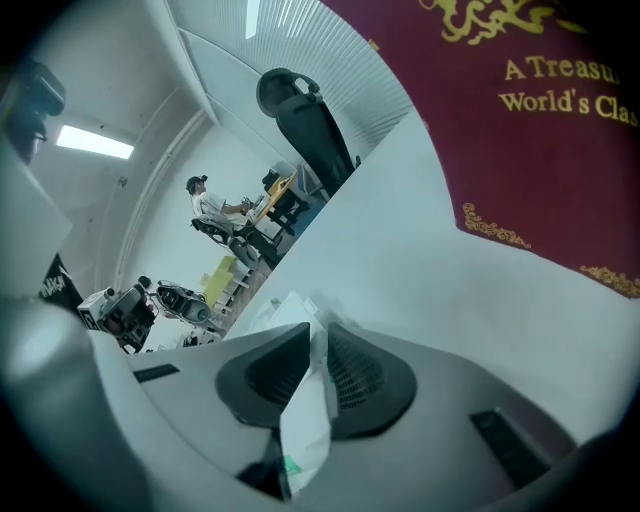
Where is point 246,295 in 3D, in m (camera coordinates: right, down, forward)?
(-1.427, 0.854, 2.689)

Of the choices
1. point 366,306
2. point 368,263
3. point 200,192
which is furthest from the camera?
point 200,192

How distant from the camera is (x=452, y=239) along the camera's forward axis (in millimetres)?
107

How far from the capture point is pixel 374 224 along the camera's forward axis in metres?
0.189

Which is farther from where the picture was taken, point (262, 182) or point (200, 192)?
point (262, 182)

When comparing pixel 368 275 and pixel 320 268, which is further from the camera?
pixel 320 268

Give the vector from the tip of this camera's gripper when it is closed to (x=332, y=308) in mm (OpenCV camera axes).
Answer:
(20, 11, 57)

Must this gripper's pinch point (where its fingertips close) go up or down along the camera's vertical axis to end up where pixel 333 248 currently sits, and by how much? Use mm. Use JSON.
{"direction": "up", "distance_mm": 57}

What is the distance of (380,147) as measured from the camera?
31.3cm

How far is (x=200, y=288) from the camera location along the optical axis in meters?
2.829

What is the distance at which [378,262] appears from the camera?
154 mm

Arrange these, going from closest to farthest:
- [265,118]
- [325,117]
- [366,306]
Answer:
[366,306], [325,117], [265,118]

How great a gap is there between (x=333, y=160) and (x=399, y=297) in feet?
1.792

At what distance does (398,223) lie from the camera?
161 mm

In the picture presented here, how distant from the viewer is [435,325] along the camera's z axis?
0.086m

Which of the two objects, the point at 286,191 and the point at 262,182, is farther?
the point at 262,182

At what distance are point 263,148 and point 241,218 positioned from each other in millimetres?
1156

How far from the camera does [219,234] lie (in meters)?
1.529

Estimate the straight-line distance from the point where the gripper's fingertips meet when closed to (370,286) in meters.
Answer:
0.071

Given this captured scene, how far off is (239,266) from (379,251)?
3496 millimetres

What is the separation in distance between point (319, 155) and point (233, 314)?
3.251 m

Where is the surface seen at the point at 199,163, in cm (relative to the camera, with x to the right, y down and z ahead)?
(-232.2, -167.8, 221.0)

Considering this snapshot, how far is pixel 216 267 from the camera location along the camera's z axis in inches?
113.76

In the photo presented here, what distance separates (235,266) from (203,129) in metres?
2.884

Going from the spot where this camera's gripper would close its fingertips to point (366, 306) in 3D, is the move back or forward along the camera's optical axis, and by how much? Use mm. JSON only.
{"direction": "forward", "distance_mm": 29}

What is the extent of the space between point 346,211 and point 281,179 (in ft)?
7.514

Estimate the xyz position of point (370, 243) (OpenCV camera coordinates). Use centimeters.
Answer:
(6.0, -0.9, 17.7)
